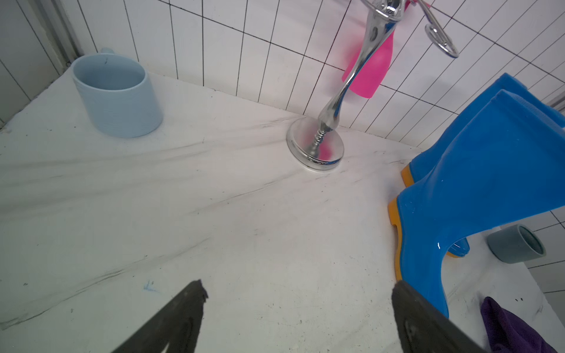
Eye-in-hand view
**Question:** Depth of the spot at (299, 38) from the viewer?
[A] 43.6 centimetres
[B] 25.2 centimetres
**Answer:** A

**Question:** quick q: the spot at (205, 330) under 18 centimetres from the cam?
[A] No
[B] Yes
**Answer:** A

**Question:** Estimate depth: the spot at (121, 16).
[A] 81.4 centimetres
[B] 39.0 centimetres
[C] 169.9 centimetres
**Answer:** B

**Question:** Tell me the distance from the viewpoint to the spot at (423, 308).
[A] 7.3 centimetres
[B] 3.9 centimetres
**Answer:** A

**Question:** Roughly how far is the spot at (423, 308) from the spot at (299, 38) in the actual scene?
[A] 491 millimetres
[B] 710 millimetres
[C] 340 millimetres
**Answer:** A

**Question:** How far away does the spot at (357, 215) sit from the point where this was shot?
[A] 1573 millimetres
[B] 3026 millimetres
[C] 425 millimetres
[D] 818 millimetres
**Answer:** C

